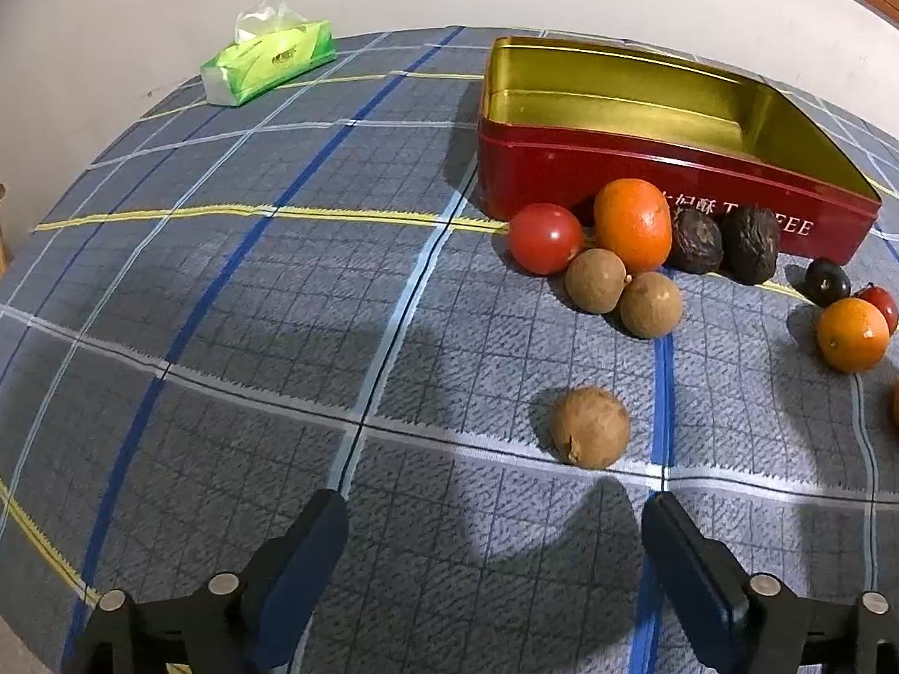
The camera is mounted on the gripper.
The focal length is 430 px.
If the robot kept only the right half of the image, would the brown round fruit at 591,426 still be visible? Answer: yes
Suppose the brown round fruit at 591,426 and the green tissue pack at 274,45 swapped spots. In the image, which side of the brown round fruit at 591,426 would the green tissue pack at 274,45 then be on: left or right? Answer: right
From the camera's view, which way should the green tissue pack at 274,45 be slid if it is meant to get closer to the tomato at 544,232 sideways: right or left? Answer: right
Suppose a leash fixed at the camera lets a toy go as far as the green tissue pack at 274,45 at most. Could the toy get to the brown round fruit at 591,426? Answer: yes
